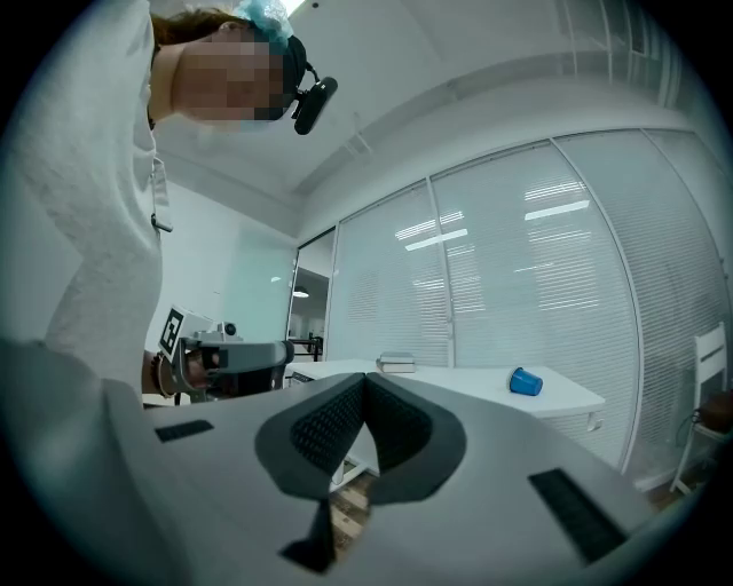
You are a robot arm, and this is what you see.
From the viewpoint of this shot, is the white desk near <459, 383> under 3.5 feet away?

Yes

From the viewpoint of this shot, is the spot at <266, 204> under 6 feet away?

No

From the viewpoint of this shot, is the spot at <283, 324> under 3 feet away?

No

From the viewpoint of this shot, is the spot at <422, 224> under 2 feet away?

No

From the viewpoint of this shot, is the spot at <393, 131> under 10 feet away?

Yes

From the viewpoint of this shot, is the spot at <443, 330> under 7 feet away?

Yes

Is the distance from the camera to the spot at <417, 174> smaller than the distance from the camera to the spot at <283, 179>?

Yes

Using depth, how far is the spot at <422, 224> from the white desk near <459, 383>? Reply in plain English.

The distance is about 3.6 feet.

